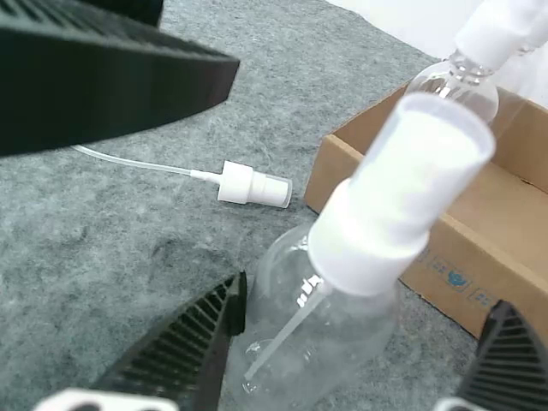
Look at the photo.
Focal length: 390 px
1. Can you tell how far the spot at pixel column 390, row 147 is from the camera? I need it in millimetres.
around 70 millimetres
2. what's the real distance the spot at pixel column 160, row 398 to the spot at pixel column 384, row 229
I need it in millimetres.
around 54 millimetres
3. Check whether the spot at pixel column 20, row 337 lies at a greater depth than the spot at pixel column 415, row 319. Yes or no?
no
